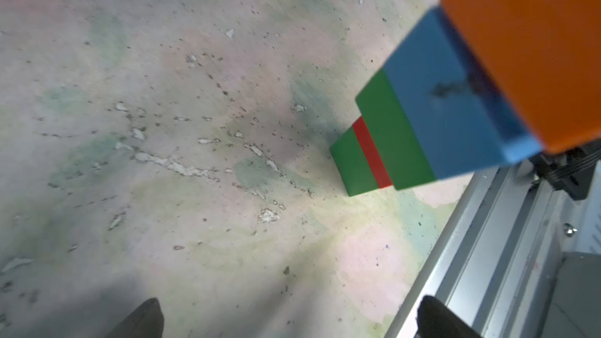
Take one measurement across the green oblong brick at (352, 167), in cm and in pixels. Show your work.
True size ≈ 3.1 cm
Endpoints: (340, 138), (364, 192)
Size in pixels = √((364 - 340)² + (192 - 138)²) = 59 px
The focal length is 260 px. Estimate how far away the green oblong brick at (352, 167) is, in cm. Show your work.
Depth = focal length · true size / size in pixels = 260 · 3.1 / 59 = 13.7 cm
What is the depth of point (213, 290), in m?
0.12
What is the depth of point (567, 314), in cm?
17.5
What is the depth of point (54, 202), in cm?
11.4
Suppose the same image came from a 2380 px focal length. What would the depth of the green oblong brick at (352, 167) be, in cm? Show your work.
Depth = focal length · true size / size in pixels = 2380 · 3.1 / 59 = 125.1 cm
